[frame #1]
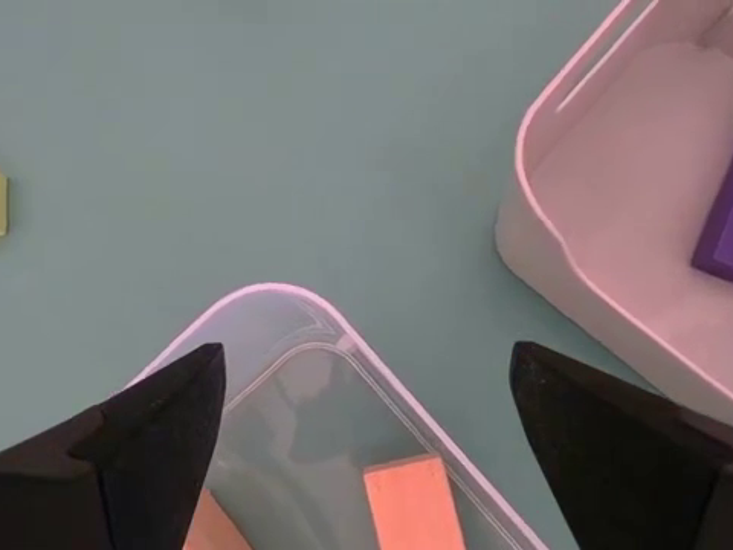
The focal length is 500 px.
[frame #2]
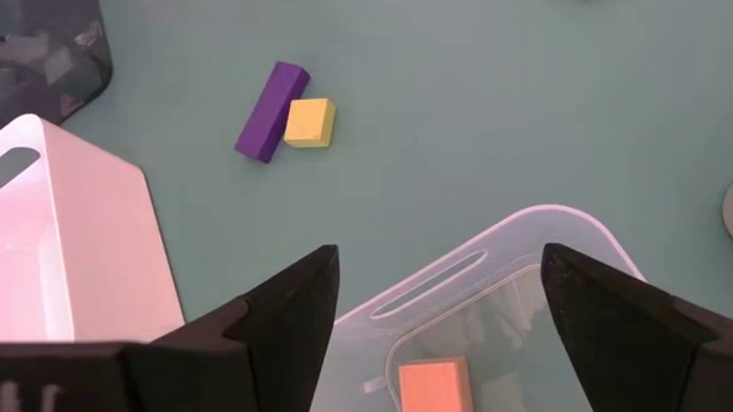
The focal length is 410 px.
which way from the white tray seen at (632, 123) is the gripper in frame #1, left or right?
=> Left
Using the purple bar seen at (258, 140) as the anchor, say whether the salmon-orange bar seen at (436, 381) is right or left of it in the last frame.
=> Right
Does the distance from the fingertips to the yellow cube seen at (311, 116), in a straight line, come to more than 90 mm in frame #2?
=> Yes
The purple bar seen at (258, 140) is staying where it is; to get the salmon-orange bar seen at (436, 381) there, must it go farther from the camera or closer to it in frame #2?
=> Farther
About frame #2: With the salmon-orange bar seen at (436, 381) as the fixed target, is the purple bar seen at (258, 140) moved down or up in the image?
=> Down
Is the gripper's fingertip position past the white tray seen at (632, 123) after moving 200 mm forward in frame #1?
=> Yes
